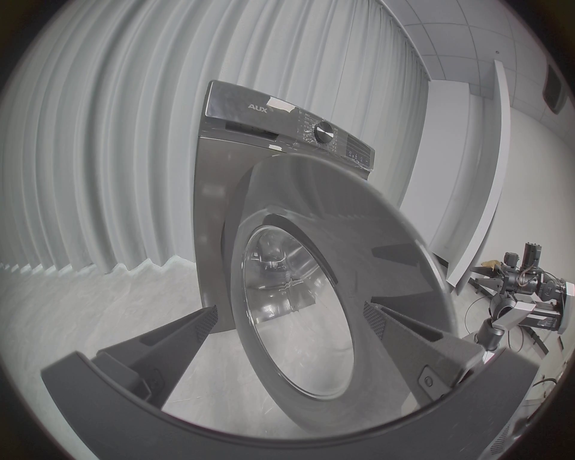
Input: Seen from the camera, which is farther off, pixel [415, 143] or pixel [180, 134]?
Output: pixel [415, 143]
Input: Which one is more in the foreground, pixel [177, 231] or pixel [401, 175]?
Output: pixel [177, 231]
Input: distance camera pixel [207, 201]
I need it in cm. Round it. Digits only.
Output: 33
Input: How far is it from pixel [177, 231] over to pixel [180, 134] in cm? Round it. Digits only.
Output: 53
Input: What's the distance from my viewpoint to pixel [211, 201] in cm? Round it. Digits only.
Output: 33
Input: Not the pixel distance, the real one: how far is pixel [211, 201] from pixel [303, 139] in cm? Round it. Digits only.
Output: 27
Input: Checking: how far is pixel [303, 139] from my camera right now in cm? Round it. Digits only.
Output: 36
